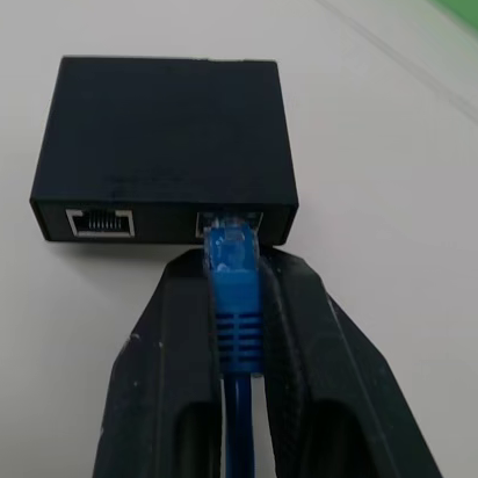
Is the breadth of the box located at (167, 135) smaller than 0.02 m? Reply YES or NO.
NO
Guess how far the box located at (167, 135) is from the lens. Answer in meters. Round it.
0.10
